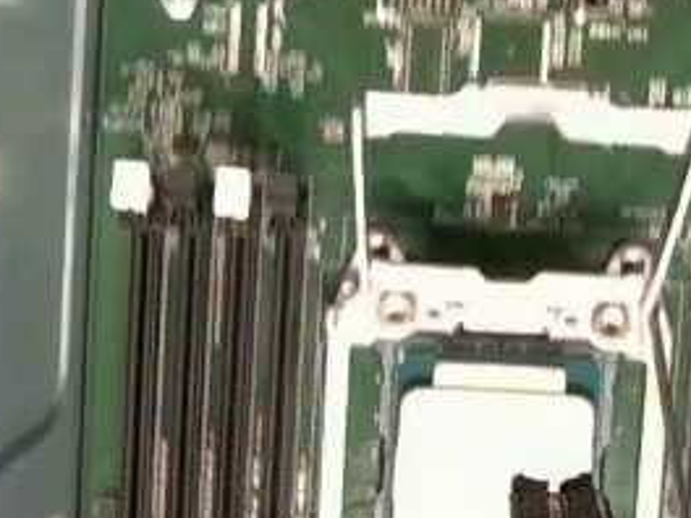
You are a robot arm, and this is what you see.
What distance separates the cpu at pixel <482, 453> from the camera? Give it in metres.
Around 0.229 m.
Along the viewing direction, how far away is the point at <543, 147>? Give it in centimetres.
Its depth is about 22.7 cm.
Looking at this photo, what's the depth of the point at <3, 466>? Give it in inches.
Around 8.3 in.
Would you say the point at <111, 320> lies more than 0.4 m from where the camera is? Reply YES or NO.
NO.
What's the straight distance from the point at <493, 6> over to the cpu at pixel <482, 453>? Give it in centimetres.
They're about 9.8 cm apart.
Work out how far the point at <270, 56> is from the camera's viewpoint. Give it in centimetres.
It's about 23.0 cm away.
